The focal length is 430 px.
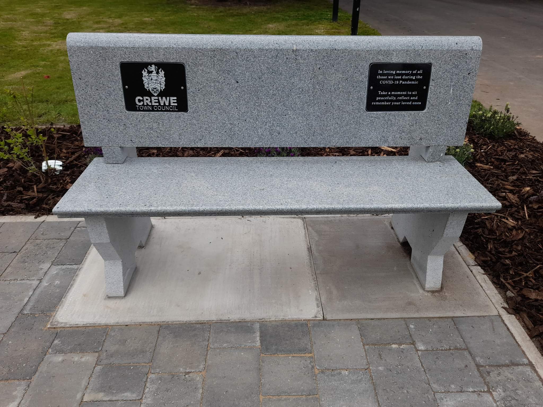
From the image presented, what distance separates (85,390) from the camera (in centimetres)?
240

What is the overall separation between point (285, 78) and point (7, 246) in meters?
2.67

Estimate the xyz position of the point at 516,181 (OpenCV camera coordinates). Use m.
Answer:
(2.41, -0.22, 4.20)

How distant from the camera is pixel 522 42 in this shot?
10383 mm

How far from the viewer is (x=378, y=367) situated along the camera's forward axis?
2.55m

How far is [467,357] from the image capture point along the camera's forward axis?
262 centimetres

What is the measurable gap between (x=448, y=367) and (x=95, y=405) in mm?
2038

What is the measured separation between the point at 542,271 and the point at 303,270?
1795 millimetres

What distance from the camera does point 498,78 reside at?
24.9ft

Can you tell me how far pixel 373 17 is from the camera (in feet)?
43.5

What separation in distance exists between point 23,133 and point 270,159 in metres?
3.38

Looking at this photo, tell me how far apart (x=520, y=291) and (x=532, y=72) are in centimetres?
658

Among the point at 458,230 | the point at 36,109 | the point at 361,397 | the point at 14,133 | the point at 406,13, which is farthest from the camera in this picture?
the point at 406,13

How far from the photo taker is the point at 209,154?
15.9 ft

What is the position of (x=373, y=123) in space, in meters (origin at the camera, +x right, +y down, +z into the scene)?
(0.75, -0.58, 3.11)

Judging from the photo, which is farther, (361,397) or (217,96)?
(217,96)

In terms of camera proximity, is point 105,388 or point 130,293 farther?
point 130,293

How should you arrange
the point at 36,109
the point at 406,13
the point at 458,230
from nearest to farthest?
the point at 458,230 < the point at 36,109 < the point at 406,13

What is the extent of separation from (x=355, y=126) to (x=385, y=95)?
30 cm

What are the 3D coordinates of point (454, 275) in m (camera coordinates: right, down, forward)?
(1.42, 0.56, 3.29)

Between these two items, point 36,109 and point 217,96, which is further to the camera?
point 36,109

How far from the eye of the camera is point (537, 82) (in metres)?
7.39

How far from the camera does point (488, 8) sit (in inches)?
598
